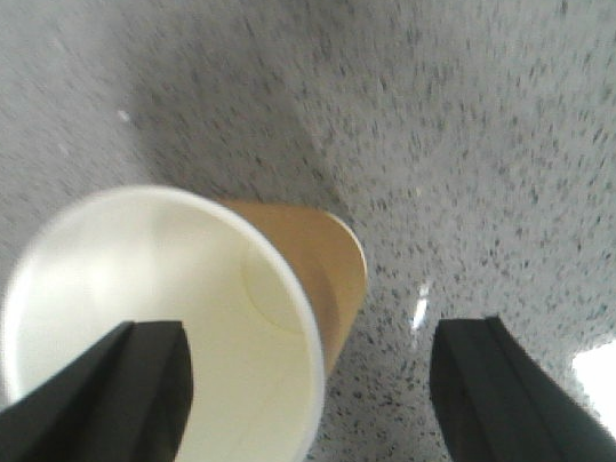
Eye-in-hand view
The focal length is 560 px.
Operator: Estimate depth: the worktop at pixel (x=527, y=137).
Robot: ~229 millimeters
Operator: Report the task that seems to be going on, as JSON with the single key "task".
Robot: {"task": "positioning the gripper around a cup, perhaps to pick it up or set it down"}
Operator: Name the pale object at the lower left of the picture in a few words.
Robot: A cream-coloured cup with a tan outside
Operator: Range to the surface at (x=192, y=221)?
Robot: ~173 millimeters
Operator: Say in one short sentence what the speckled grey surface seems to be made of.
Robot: It seems to be made of speckled stone, such as granite, or a material imitating it.
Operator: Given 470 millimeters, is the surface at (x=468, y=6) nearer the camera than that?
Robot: yes
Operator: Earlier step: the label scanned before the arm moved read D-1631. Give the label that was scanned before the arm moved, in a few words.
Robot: D-1631
